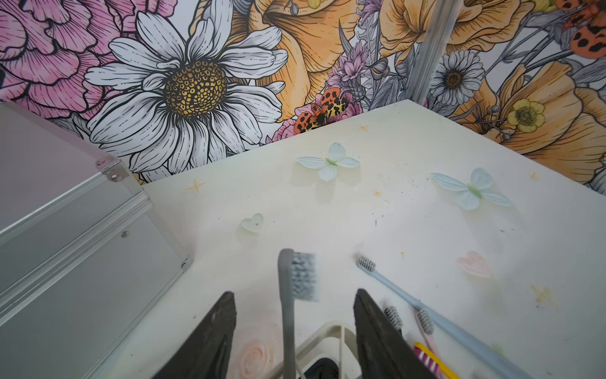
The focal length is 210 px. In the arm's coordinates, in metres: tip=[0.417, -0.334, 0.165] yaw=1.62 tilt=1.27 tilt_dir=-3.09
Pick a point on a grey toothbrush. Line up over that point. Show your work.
Grey toothbrush: at (285, 325)
Where the gripper would land: (296, 303)
Error right in the image ≈ -0.004 m
Error up in the image ≈ -0.008 m
Image right, in the arm's axes = (cos(yaw), sin(yaw)) = (cos(1.62), sin(1.62)) = (-0.049, 0.999)
Image up, in the arm's axes = (-sin(yaw), cos(yaw)) = (-0.999, -0.049)
Move = error right * image right + error up * image up = -0.004 * (-0.049, 0.999) + (-0.008) * (-0.999, -0.049) = (0.008, -0.004) m
Goal = tip + move = (0.417, -0.334) + (0.008, -0.004) = (0.425, -0.338) m
Length of the move = sqrt(0.008^2 + (-0.004)^2) = 0.009 m
Lined up before the move (within 0.02 m)? 0.009 < 0.02, so yes
